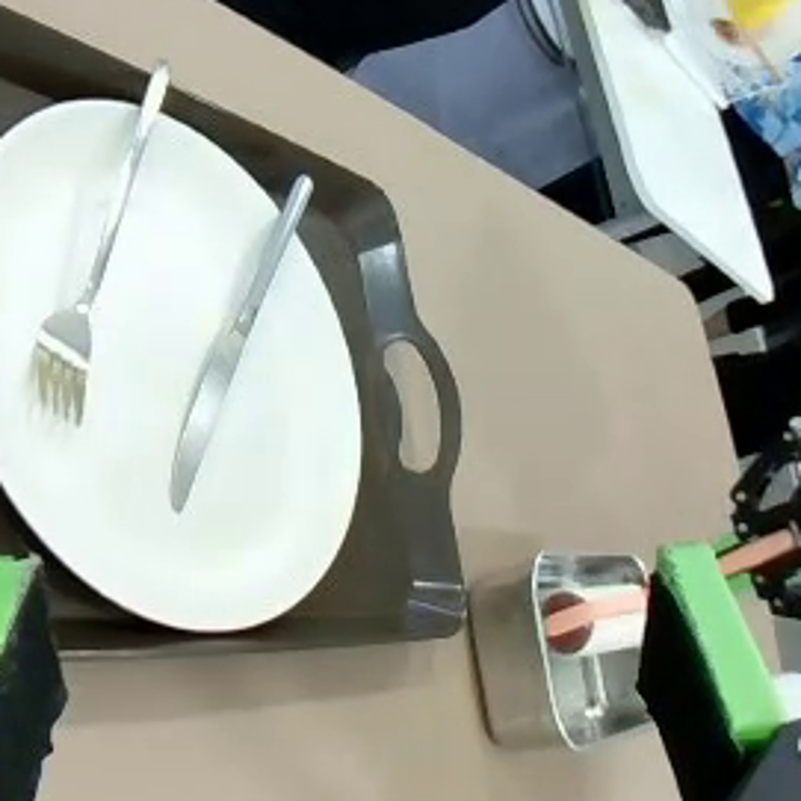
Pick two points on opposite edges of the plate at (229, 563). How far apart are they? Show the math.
Physical span ≈ 25.2 cm
Edges: (37, 113), (267, 619)
Span in the image = sqrt((267 - 37)^2 + (619 - 113)^2) = 556 px
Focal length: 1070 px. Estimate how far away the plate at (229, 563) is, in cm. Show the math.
Depth = focal length * physical span / span in the image = 1070 * 25.2 / 556 = 48.5 cm
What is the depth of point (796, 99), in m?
2.130
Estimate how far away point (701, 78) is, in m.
1.830
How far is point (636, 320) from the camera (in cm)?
106.8
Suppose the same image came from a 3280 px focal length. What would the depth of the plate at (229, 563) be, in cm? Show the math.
Depth = focal length * physical span / span in the image = 3280 * 25.2 / 556 = 148.7 cm
